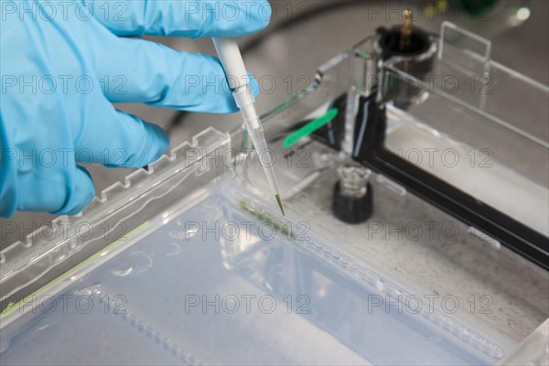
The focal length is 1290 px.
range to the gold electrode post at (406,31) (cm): 64.0
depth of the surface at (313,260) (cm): 56.5
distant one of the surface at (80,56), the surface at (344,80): surface at (344,80)
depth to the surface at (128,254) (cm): 57.2
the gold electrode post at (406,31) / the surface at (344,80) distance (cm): 4.3
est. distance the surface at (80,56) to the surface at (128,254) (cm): 11.5
